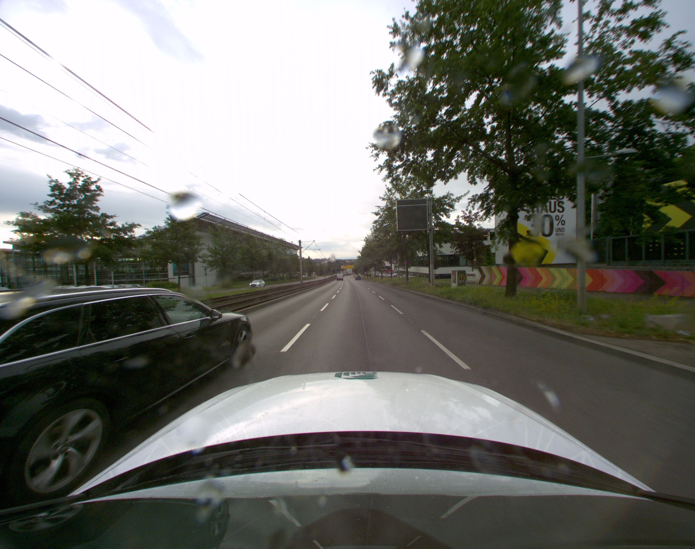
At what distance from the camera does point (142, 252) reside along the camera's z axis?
32.1 meters

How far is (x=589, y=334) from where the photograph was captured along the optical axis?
19.9 ft

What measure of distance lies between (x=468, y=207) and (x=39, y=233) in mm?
31601

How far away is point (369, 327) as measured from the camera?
747 centimetres

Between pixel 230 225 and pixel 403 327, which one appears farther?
pixel 230 225

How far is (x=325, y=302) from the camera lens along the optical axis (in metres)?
14.6

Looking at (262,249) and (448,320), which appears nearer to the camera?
(448,320)

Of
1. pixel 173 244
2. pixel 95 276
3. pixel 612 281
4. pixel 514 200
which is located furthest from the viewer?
pixel 95 276

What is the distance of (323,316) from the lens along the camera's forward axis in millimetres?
9602

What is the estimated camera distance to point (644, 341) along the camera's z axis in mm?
5167

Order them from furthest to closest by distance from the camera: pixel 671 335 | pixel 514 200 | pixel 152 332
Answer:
pixel 514 200 → pixel 671 335 → pixel 152 332

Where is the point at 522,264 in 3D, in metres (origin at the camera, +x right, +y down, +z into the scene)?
(12.97, -0.65, 19.82)

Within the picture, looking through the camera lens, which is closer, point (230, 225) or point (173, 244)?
point (173, 244)

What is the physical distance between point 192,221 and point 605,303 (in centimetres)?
4289

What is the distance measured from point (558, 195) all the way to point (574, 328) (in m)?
4.98

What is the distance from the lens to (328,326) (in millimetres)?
7761

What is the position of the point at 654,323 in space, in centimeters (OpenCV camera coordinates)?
(652, 107, 560)

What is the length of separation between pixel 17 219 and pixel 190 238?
52.1ft

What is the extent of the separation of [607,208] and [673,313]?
425 centimetres

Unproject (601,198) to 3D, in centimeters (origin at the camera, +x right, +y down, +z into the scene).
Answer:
(912, -269, 953)

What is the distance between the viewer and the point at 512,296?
11.3 meters

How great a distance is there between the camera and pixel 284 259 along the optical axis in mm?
78464

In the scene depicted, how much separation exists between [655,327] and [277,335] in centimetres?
846
